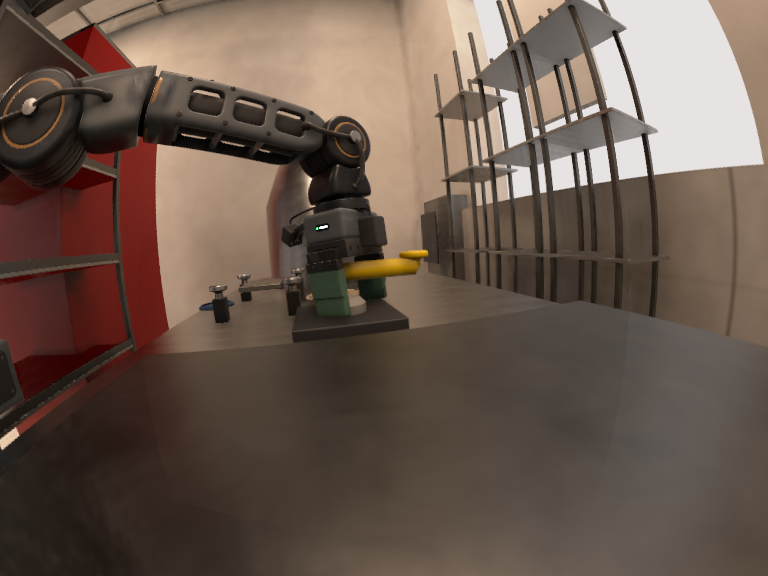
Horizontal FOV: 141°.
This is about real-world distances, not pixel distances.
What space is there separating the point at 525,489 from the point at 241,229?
2.809 meters

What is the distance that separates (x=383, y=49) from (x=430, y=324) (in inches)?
127.17

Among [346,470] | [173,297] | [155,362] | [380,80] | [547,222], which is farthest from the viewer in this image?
[380,80]

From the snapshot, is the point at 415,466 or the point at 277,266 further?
the point at 277,266

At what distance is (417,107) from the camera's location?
254.3cm

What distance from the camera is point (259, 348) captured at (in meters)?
0.228

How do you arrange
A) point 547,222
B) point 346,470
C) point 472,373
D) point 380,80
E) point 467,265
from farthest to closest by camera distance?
point 380,80, point 467,265, point 547,222, point 472,373, point 346,470

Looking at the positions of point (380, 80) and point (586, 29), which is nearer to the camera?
point (586, 29)

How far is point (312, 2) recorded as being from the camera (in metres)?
2.282

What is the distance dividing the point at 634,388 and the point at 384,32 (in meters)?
3.638

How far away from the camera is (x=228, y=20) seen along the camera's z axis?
211.5cm

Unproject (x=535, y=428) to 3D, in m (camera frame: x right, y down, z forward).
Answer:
(0.059, 0.055, 0.103)

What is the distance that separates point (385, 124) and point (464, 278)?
5.554 ft

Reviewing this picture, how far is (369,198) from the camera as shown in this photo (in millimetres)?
2726

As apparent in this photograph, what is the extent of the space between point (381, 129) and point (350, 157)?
8.789 ft

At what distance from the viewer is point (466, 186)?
6.357ft

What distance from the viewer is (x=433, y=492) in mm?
79

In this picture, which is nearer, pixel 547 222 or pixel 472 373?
pixel 472 373

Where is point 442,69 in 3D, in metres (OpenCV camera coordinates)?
(0.444, -1.658, 1.938)

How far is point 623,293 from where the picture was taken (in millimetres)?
836

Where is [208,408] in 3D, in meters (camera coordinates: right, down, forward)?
(-0.089, 0.061, 0.132)

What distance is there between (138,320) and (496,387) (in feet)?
6.204

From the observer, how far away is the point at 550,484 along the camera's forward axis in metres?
0.073
